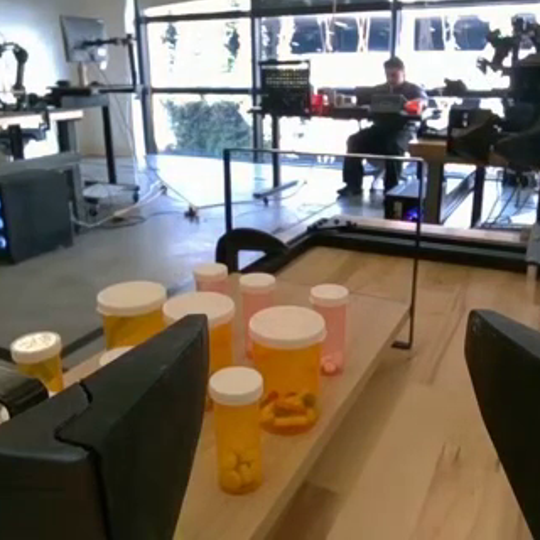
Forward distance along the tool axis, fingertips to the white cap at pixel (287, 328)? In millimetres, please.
191 millimetres.
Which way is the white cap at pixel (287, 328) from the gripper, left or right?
It's left for the white cap at pixel (287, 328).
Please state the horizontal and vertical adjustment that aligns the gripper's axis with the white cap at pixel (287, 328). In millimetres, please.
It's 11 millimetres to the left and 104 millimetres down.
